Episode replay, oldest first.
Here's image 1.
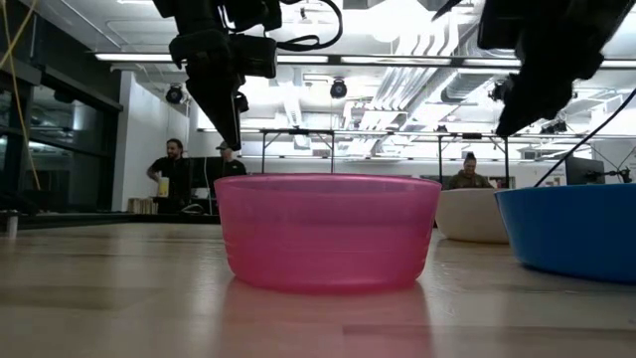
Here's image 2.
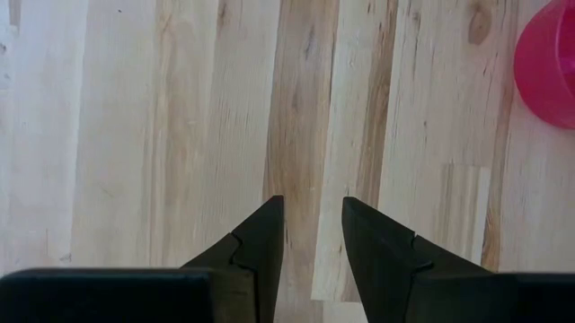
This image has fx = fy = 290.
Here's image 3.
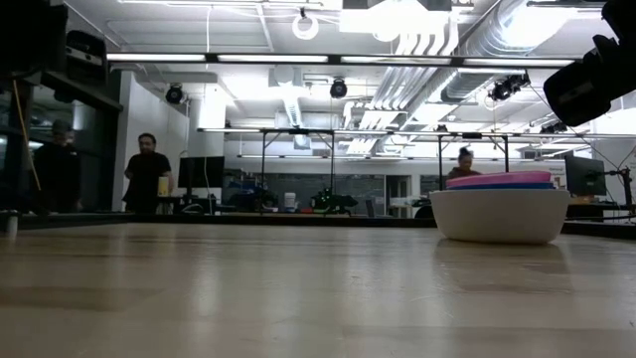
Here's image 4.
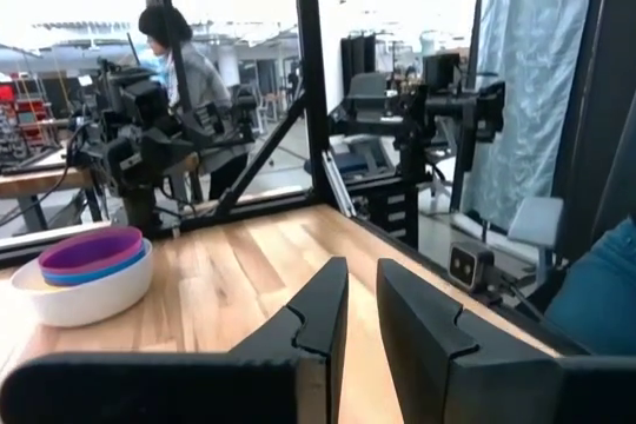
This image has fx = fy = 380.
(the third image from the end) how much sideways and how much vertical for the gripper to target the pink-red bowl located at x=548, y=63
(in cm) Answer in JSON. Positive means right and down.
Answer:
{"right_cm": 15.7, "down_cm": -5.3}
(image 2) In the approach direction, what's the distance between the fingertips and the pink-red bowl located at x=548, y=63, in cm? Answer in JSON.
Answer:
{"value_cm": 10.2}
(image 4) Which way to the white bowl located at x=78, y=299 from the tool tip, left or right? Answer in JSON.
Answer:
{"value": "left"}
